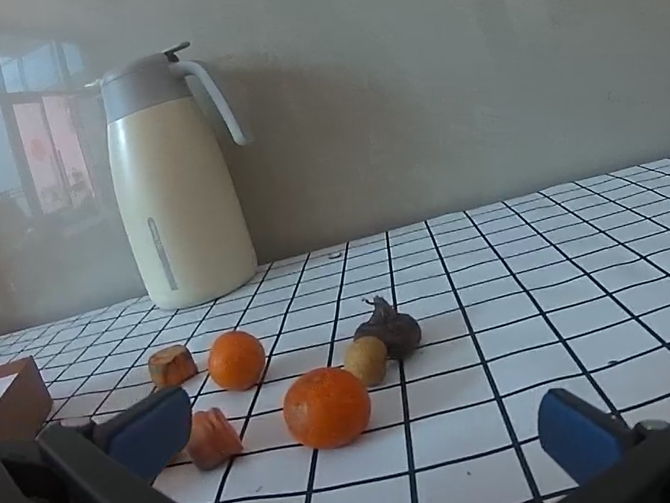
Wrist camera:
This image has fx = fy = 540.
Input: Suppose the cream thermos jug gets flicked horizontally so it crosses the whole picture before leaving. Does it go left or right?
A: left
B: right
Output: B
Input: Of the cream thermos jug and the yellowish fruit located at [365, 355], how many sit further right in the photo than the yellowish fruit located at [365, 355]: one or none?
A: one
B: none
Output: B
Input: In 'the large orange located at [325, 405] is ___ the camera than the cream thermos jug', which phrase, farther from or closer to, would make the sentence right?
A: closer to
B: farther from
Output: A
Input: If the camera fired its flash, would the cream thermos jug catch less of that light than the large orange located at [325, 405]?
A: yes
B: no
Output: A
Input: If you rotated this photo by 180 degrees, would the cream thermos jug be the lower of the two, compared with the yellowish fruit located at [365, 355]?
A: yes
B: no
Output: A
